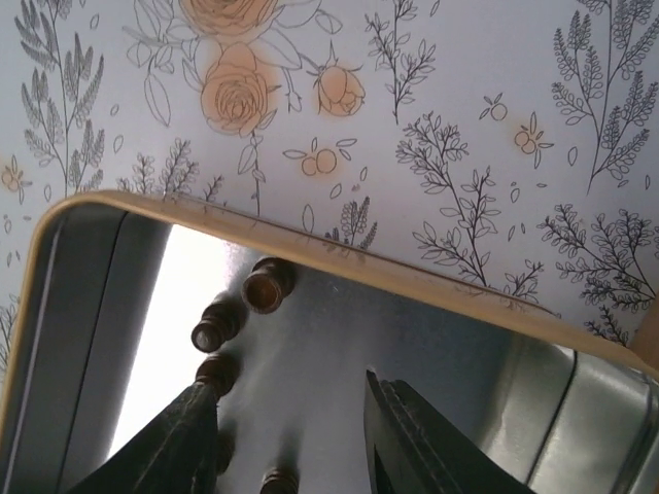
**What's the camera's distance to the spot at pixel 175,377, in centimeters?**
The camera is 17.5 cm from the spot at pixel 175,377.

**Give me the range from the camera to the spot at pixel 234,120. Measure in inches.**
Somewhere near 6.6 in.

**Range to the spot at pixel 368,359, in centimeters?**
17.2 cm or so.

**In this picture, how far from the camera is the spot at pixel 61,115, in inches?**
Roughly 6.6 in.

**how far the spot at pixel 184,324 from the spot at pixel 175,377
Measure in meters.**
That's roughly 0.023 m.

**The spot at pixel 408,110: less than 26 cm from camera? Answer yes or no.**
yes

